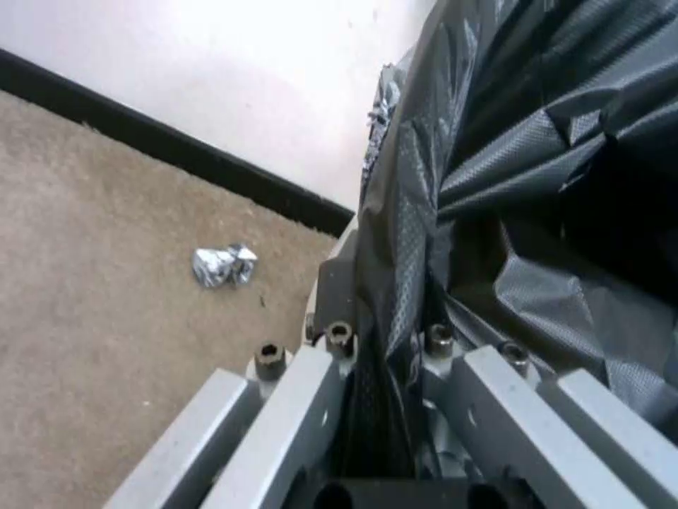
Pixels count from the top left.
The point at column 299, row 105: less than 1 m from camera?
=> yes
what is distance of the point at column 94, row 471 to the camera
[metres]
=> The depth is 0.354 m.
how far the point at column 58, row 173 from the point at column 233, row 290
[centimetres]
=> The distance is about 27.5 cm.
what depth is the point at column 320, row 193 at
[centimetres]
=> Its depth is about 58.8 cm.
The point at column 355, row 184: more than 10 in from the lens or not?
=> yes
